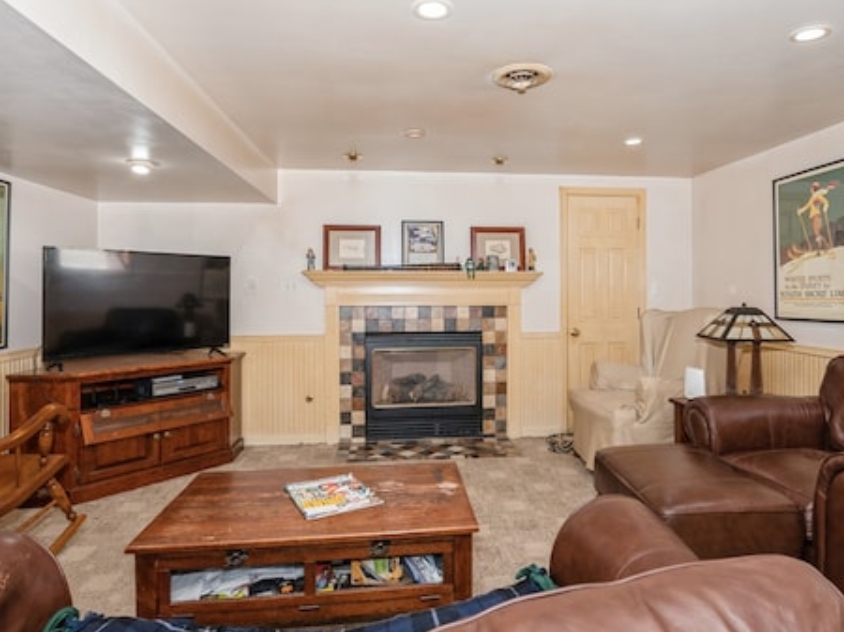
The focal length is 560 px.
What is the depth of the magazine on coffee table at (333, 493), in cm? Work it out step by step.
Endpoints: (294, 504), (373, 490)
Actual span ~ 32.0 cm
Span in the image = sqrt((373 - 294)**2 + (504 - 490)**2) = 80 px
Distance = focal length * actual span / span in the image = 560 * 32.0 / 80 = 224.0 cm
